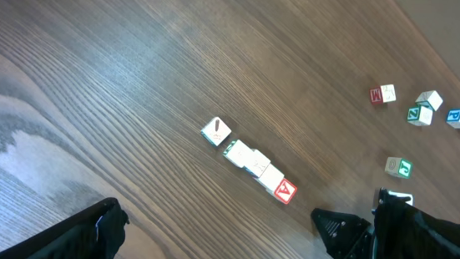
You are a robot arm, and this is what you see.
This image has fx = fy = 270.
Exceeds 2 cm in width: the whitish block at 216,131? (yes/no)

yes

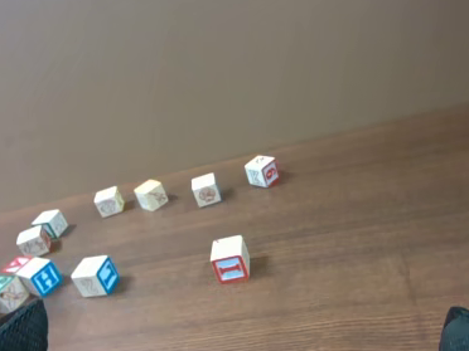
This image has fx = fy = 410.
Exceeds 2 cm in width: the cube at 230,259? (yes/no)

yes

